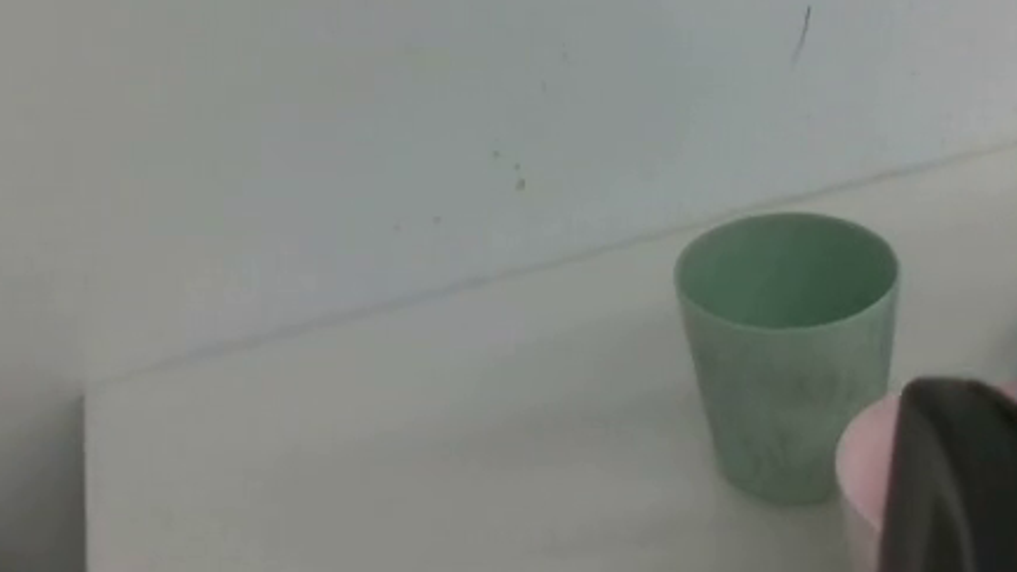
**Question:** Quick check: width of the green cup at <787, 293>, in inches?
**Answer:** 2.6 inches

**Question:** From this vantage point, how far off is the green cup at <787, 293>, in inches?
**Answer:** 21.7 inches

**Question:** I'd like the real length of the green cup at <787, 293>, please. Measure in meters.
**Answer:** 0.107 meters

